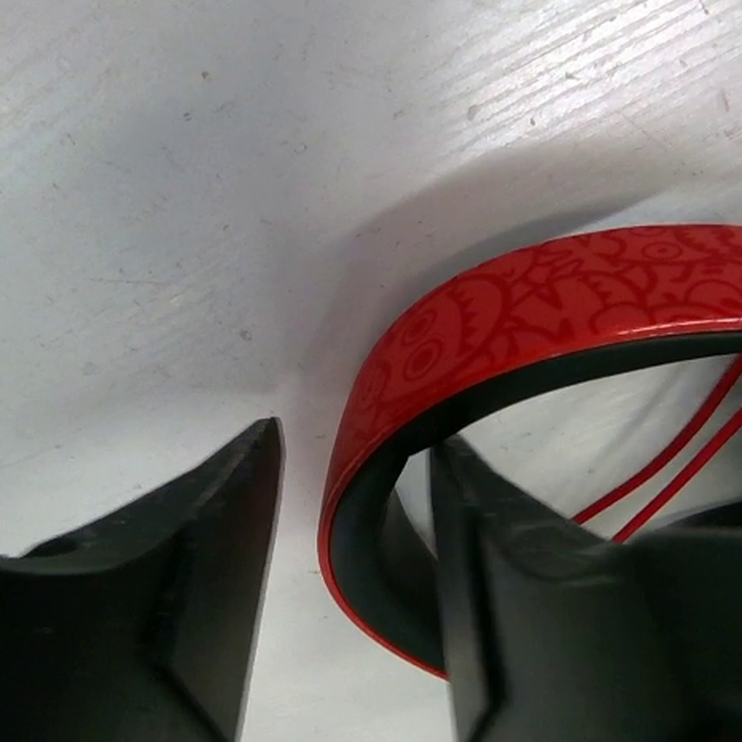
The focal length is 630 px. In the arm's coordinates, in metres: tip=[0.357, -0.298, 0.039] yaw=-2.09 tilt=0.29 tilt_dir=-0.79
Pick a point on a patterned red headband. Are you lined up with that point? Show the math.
Patterned red headband: pixel (594, 296)
Going straight down, the gripper lands at: (352, 436)
Offset right in the picture: about 0.042 m
Offset up in the picture: about 0.047 m
Picture right, in the arm's axes = (cos(yaw), sin(yaw)) = (cos(-2.09), sin(-2.09)) = (-0.496, -0.868)
Picture up, in the arm's axes = (-sin(yaw), cos(yaw)) = (0.868, -0.496)
Move = offset right * picture right + offset up * picture up = 0.042 * (-0.496, -0.868) + 0.047 * (0.868, -0.496) = (0.020, -0.060) m
Target = tip + move = (0.357, -0.298) + (0.020, -0.060) = (0.377, -0.358) m
Length of the move = sqrt(0.020^2 + (-0.060)^2) = 0.063 m
Lined up (within 0.02 m)? 0.063 >= 0.02, so no
